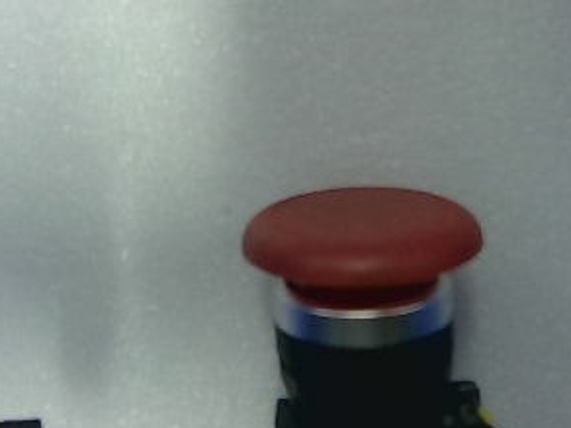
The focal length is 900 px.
(1) Compute the real length of the red button at (343, 245). (in centimetres)
Solution: 4.0 cm
